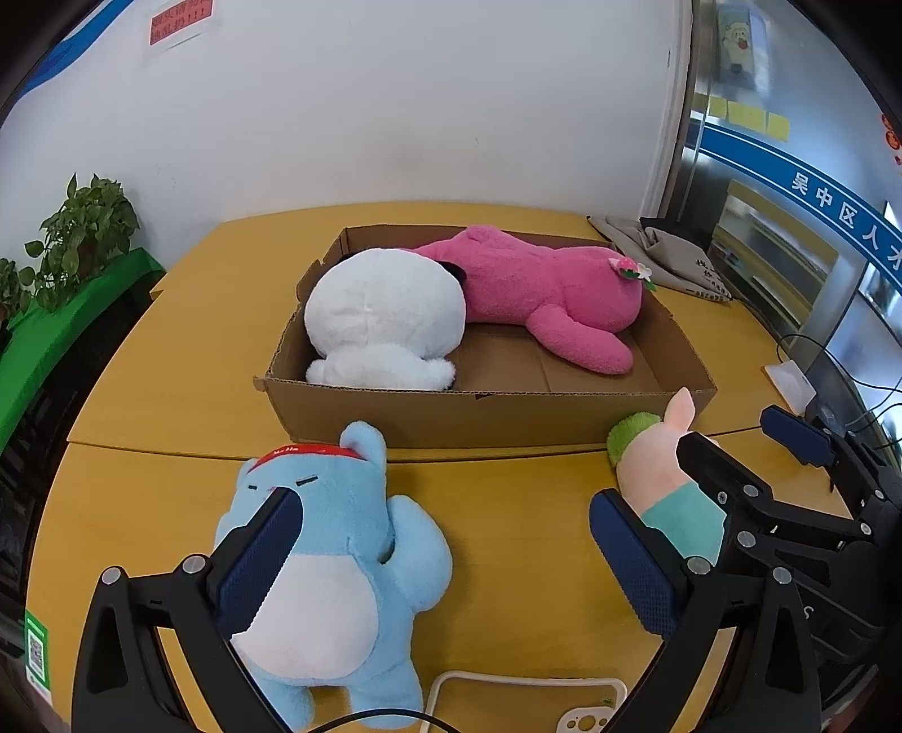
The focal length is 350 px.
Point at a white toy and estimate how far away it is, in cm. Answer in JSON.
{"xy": [384, 316], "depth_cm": 28.6}
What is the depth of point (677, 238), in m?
0.699
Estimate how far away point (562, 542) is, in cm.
26.2
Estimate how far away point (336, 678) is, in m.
0.134
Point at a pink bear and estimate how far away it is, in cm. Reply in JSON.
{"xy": [536, 287], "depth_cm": 38.4}
